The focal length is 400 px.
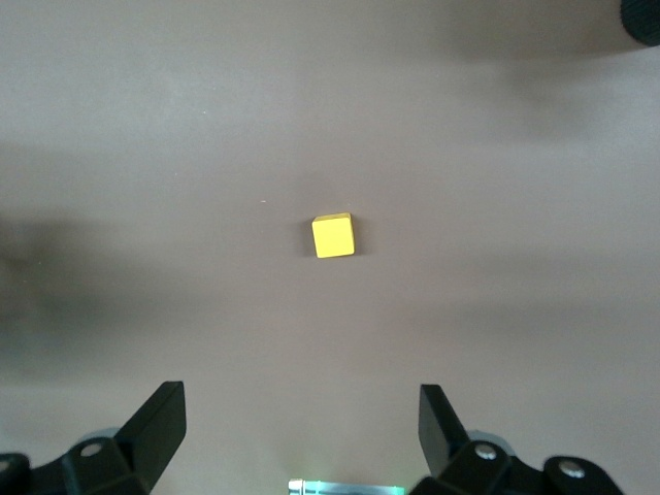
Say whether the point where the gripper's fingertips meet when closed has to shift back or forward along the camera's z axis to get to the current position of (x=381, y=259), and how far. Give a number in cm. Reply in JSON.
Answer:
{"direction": "forward", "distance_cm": 41.7}

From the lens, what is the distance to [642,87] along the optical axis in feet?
1.665

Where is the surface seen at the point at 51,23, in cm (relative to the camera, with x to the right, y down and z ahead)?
(-38.1, -30.6, 53.5)

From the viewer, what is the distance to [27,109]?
0.564m

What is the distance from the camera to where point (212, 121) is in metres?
0.551

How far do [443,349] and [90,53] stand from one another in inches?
25.88

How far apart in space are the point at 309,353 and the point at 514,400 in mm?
327

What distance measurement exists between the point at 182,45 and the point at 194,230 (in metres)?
0.252

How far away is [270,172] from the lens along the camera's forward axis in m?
0.563

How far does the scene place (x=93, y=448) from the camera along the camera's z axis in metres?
0.112

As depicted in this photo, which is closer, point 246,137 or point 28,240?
point 246,137

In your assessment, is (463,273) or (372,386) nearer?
(463,273)

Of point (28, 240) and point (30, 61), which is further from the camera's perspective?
point (28, 240)

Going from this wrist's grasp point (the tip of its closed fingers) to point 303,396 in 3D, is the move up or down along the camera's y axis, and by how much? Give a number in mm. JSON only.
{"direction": "down", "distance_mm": 177}

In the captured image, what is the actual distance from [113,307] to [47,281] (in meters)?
0.111

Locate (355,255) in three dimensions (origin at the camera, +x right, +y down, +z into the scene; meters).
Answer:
(0.033, 0.009, 0.582)

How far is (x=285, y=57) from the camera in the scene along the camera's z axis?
0.526 metres

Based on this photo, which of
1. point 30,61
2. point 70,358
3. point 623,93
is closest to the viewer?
point 623,93

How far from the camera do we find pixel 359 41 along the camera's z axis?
0.516 metres

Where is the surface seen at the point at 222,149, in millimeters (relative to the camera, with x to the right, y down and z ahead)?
(-155, -141, 559)

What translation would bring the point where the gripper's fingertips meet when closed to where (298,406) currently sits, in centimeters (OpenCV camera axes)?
(-4.4, 19.6, 48.1)

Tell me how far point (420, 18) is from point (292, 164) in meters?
0.250

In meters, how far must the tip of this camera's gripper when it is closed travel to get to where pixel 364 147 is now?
0.435

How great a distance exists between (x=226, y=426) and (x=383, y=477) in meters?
0.277

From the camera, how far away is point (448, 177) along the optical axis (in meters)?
0.549

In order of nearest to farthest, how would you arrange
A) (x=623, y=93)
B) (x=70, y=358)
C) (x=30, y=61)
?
(x=623, y=93)
(x=30, y=61)
(x=70, y=358)

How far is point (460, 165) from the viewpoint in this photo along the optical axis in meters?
0.544
